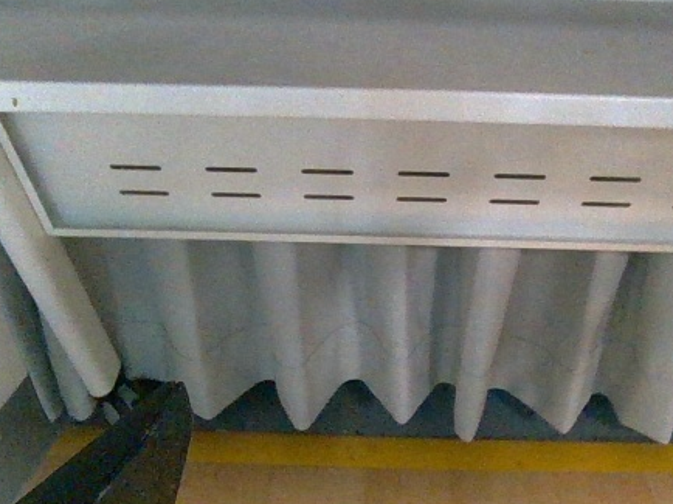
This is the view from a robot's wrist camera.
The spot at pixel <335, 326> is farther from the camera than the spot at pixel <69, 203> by 21.2 cm.
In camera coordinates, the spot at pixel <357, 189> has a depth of 56.0 cm.
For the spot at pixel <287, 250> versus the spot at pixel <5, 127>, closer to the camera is the spot at pixel <5, 127>.
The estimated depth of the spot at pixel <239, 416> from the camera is 85.0 cm.
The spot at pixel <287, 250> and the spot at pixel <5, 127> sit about 28.9 cm from each other.
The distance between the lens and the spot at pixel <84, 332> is 67.7 cm.
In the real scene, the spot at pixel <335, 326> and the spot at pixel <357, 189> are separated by 27.1 cm, point to point.
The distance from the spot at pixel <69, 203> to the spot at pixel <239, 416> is 40.1 cm.
